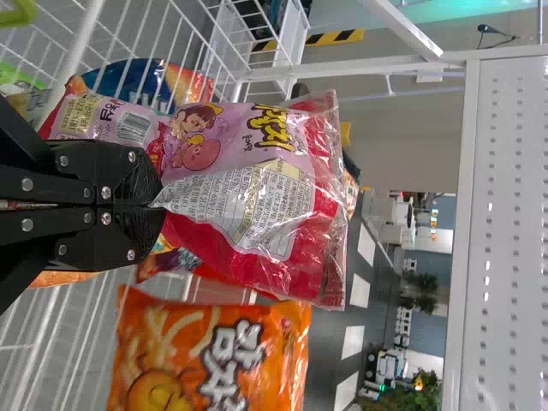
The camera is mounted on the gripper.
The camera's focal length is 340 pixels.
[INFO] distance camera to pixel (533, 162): 35.6 cm.
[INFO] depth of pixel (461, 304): 34.2 cm.
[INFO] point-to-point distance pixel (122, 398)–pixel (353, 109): 158.1 cm.
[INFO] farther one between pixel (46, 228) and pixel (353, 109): Pixel (353, 109).
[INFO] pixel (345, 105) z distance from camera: 168.4 cm.
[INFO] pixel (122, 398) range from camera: 35.8 cm.
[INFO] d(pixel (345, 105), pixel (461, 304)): 147.5 cm.
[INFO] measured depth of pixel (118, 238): 13.4 cm.
